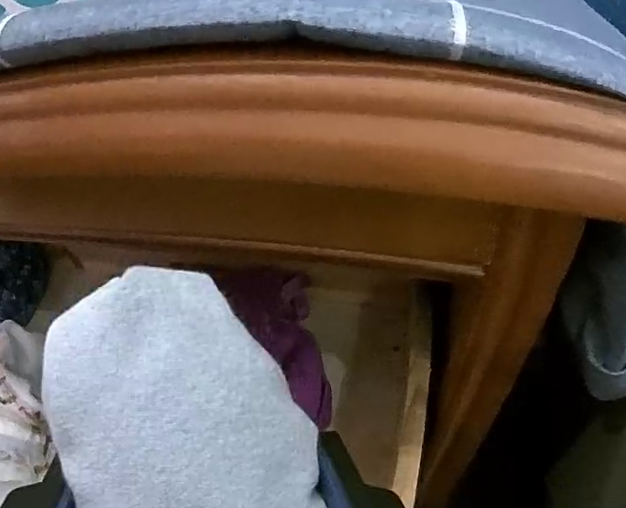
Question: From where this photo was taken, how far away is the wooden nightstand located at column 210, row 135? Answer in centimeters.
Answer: 12.5cm.

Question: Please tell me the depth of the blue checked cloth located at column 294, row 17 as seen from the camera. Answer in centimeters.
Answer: 11.2cm.

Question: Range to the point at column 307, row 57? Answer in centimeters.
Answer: 12.2cm.

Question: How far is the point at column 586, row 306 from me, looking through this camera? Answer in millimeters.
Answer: 200mm.

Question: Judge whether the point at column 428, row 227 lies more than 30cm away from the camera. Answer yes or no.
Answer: No.

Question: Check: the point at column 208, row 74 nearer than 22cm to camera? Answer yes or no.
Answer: Yes.

